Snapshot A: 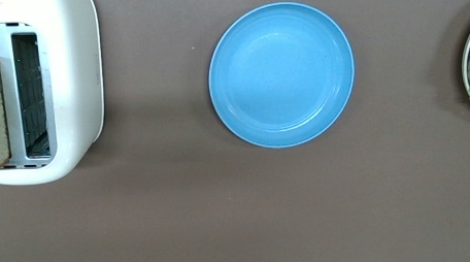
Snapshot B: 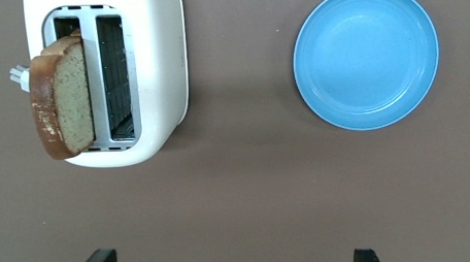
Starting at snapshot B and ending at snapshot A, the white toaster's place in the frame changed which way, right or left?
Left.
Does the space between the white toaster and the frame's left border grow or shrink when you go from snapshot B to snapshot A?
Shrink.
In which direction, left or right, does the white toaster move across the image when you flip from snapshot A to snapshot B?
Right.
